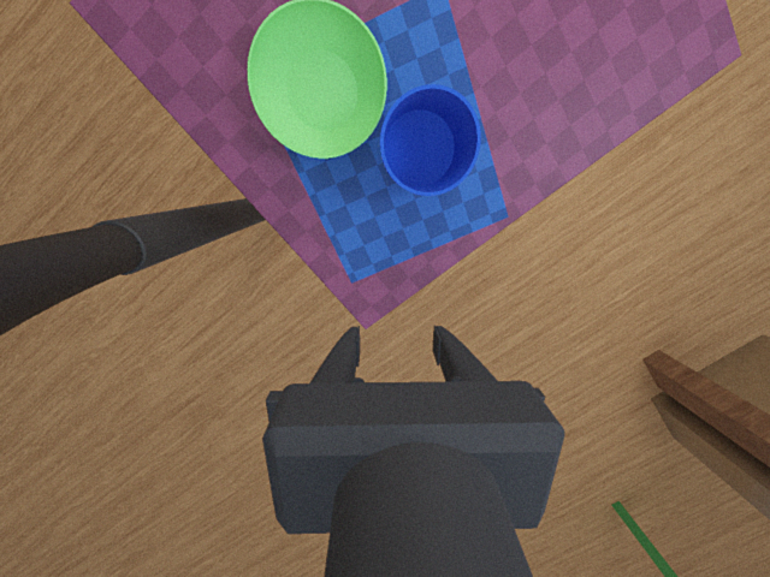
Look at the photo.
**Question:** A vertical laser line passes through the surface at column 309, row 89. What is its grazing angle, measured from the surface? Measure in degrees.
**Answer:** 90°

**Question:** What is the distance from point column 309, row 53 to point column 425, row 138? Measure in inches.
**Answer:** 7.9 inches

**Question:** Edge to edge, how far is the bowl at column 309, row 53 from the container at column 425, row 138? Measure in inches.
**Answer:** 0.4 inches

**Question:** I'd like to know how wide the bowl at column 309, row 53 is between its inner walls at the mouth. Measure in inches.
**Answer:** 7.0 inches

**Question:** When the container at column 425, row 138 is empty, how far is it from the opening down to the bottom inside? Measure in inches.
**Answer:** 3.8 inches

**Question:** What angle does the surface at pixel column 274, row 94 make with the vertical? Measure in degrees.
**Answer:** 52°

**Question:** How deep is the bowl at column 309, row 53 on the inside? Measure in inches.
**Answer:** 1.6 inches

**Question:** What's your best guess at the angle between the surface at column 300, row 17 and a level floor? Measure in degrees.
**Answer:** 52°

